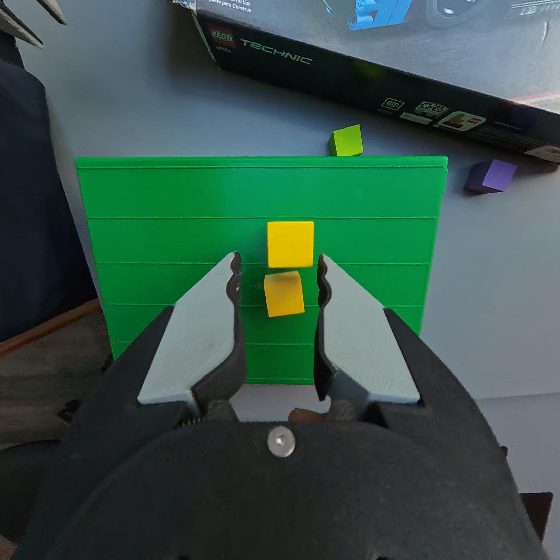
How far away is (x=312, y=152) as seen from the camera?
255mm

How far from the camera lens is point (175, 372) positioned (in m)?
0.07

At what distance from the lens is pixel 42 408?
1.31 meters

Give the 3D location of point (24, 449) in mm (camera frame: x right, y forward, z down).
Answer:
(-899, 827, 596)

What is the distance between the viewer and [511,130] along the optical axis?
20.8 cm

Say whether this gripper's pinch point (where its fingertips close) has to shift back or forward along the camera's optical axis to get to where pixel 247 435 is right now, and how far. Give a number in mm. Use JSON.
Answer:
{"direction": "back", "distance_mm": 102}

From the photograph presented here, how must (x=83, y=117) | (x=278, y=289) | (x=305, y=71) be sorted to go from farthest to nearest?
(x=83, y=117), (x=305, y=71), (x=278, y=289)

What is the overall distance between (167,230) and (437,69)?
0.772ft

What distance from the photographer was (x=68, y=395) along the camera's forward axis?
1.28 meters

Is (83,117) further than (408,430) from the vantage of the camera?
Yes

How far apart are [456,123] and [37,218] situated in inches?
16.67

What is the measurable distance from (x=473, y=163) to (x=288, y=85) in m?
0.21

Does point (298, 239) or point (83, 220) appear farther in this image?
point (83, 220)

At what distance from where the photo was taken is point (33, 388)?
1.28 metres

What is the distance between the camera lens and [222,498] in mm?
42

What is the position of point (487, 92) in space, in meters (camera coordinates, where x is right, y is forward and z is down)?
(0.156, 0.177, -0.141)

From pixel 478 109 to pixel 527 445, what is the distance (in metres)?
0.56

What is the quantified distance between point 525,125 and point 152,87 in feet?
1.14

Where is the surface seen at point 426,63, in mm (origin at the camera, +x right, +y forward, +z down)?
(109, 174, -161)

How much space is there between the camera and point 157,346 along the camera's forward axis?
76 millimetres

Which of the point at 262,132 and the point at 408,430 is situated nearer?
the point at 408,430

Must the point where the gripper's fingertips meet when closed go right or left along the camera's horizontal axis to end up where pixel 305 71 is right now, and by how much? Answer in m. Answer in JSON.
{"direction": "right", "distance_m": 0.023}

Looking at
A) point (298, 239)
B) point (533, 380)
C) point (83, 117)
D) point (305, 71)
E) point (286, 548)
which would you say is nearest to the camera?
point (286, 548)

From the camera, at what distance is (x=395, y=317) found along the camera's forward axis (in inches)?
3.50

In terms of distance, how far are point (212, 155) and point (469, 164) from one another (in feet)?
0.92

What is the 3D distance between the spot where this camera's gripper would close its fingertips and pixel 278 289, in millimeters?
22

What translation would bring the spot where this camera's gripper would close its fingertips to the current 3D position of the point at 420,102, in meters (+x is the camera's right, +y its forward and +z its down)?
(0.122, 0.051, -0.140)
